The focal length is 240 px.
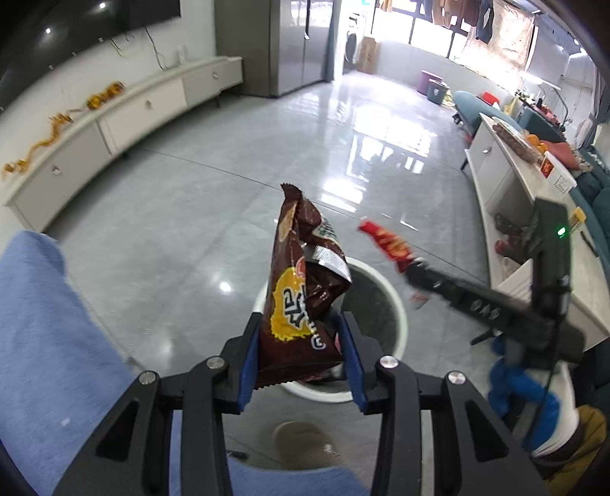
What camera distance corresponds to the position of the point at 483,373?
0.529 meters

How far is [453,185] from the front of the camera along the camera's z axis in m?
1.075

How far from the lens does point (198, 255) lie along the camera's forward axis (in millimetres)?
720

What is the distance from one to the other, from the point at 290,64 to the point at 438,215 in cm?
157.3

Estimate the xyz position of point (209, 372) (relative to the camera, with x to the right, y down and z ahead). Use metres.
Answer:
(-0.033, 0.041, 0.072)

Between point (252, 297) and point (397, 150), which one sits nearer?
point (252, 297)

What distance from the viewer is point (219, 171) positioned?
0.972m

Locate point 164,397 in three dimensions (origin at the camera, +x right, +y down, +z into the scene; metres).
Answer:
(-0.049, 0.050, 0.062)

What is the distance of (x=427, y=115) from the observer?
1761 mm

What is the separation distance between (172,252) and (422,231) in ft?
3.092

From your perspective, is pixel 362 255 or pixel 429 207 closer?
pixel 362 255

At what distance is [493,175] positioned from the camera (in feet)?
2.347

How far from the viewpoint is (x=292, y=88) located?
160.4 centimetres

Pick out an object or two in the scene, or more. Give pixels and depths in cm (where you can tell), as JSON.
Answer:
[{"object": "white trash bin", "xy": [396, 316], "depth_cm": 36.7}, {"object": "grey floor", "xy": [198, 228], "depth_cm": 78.0}, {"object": "brown snack bag", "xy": [305, 282]}]

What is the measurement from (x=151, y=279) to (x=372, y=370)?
778mm

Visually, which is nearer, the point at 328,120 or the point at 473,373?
the point at 473,373

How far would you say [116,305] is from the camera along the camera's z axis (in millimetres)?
589

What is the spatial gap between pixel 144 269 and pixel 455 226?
1260mm
